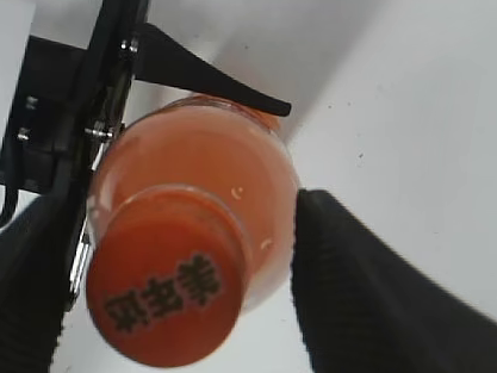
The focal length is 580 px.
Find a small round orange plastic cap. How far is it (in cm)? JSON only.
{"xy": [166, 283], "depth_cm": 10.2}
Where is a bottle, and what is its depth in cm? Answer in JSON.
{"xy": [192, 193], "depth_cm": 11.2}
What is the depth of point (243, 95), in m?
0.248
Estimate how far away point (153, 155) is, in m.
0.142
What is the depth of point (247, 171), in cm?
14.1
